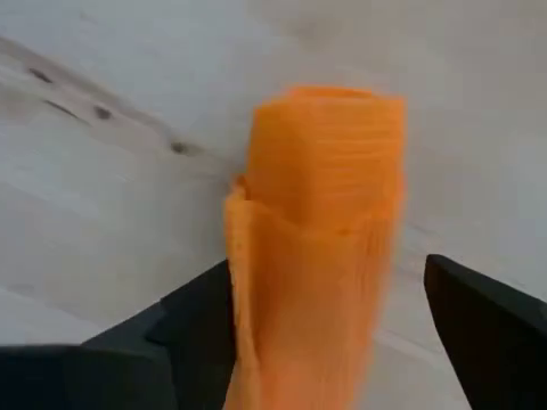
Question: How much distance lies between the bandage @ (316, 238) and the point at (268, 117), point to point?
[1] 32 millimetres
[2] 56 millimetres
Answer: [1] 32 millimetres

Question: Please report the distance between the lens and the point at (326, 70).
[1] 115 millimetres
[2] 62 millimetres
[3] 215 millimetres
Answer: [1] 115 millimetres

Question: Okay, the point at (268, 117) versus the point at (17, 257): which one's closer to the camera?
[1] the point at (268, 117)
[2] the point at (17, 257)
Answer: [1] the point at (268, 117)

